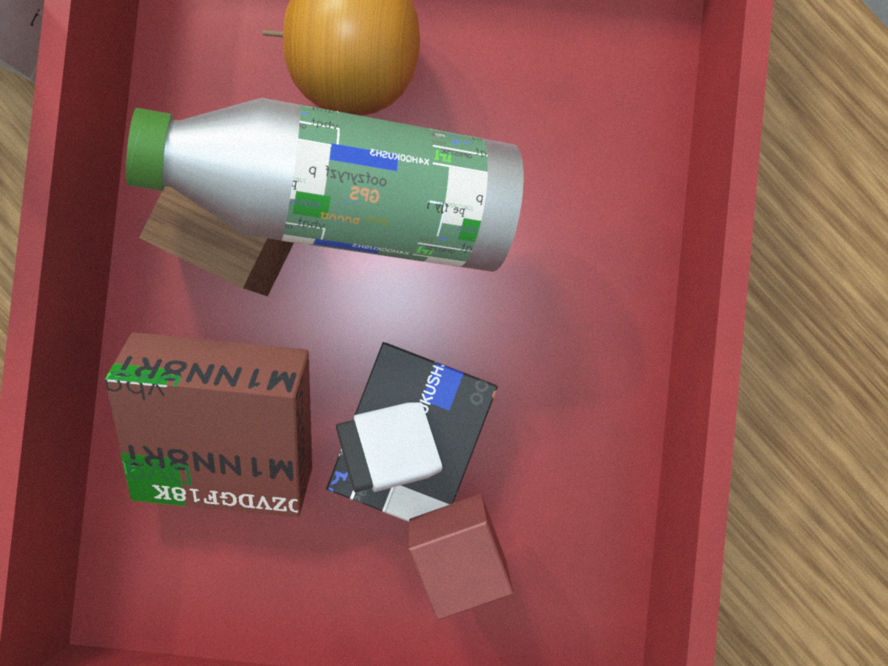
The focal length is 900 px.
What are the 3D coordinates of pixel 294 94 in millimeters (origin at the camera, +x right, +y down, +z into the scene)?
(-74, -118, 442)

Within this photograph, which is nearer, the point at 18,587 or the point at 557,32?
the point at 18,587

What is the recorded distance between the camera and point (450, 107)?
1.447ft

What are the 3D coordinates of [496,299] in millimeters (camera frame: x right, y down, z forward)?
(26, -16, 438)

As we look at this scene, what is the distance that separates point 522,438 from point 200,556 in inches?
6.57

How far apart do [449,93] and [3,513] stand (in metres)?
0.275

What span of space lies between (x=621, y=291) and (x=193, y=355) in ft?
0.668

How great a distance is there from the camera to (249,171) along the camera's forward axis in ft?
1.089

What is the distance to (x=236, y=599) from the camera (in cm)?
43.5

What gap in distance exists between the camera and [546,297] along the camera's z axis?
43.8 centimetres

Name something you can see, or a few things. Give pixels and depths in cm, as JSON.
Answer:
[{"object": "box", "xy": [213, 423], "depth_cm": 37.8}, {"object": "bottle", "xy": [337, 180], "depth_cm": 33.9}]

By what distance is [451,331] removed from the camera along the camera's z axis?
0.438 meters

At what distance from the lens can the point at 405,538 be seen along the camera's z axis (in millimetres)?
435

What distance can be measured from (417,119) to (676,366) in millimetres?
174

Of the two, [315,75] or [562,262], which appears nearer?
[315,75]

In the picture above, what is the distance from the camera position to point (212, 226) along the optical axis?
38.8 cm

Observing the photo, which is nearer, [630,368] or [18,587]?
[18,587]

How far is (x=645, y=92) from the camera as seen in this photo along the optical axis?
440 millimetres
